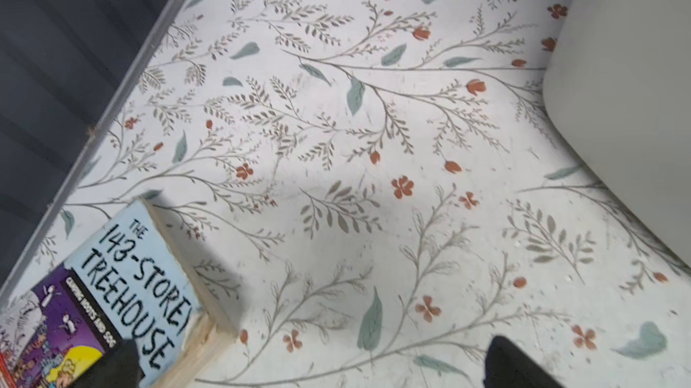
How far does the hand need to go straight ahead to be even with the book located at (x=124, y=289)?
The axial distance from the jaws to the book located at (x=124, y=289) is 4.4in.

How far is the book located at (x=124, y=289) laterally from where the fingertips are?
With respect to the gripper tips, the lateral displacement of the book located at (x=124, y=289) is 4.8in left.

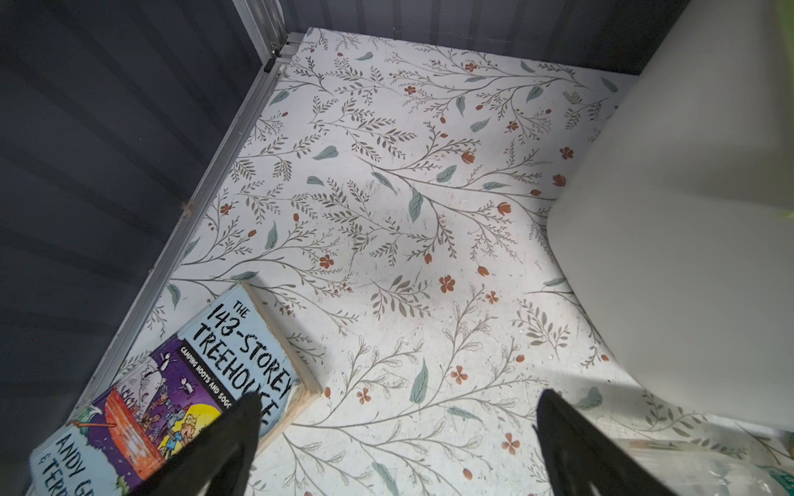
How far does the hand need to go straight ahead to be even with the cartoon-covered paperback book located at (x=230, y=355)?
The axial distance from the jaws to the cartoon-covered paperback book located at (x=230, y=355) is 4.6in.

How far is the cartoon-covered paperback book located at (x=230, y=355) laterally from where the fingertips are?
With respect to the gripper tips, the lateral displacement of the cartoon-covered paperback book located at (x=230, y=355) is 5.6in left.

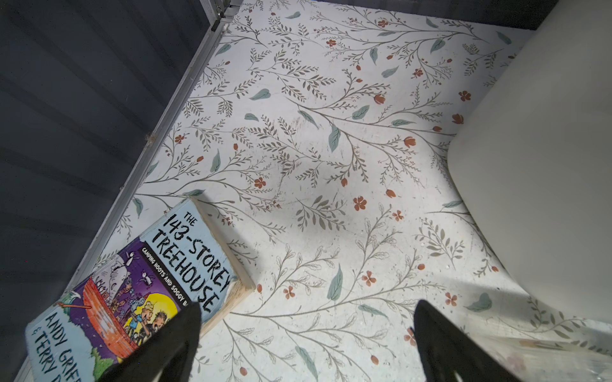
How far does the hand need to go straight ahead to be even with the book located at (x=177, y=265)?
The axial distance from the jaws to the book located at (x=177, y=265) is 4.3in.

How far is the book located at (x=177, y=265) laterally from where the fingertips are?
With respect to the gripper tips, the lateral displacement of the book located at (x=177, y=265) is 5.2in left.

